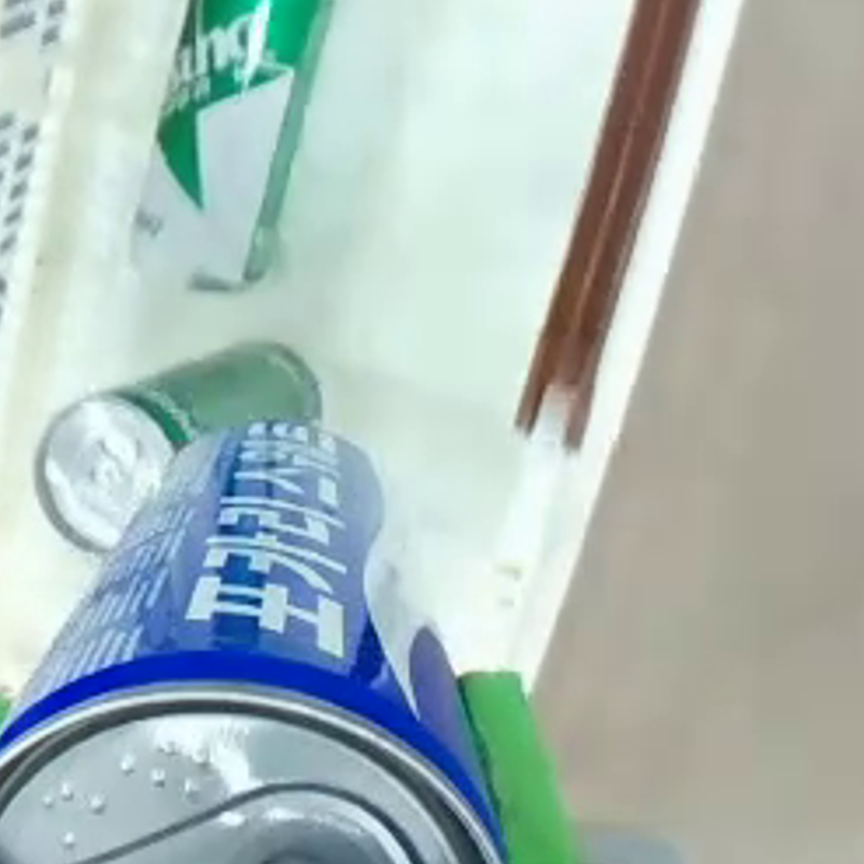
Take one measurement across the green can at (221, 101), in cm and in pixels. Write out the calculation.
True size: about 4.8 cm
Opposite edges: (169, 89), (302, 121)
Size in the image = sqrt((302 - 169)^2 + (121 - 89)^2) = 137 px
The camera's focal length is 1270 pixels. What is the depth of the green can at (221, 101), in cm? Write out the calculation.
Distance from the camera = focal length * true size / size in the image = 1270 * 4.8 / 137 = 44.5 cm
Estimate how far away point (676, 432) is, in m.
0.441
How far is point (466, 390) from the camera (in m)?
0.468
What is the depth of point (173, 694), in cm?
10.0
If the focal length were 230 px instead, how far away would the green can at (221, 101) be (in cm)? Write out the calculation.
Distance from the camera = focal length * true size / size in the image = 230 * 4.8 / 137 = 8.1 cm
